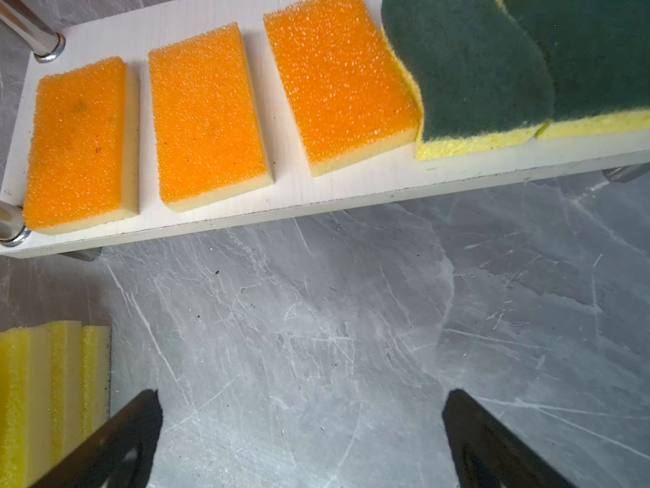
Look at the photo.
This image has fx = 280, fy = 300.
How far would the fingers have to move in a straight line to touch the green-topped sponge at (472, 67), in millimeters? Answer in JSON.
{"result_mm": 185}
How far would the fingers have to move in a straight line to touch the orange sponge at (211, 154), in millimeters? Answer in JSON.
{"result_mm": 147}
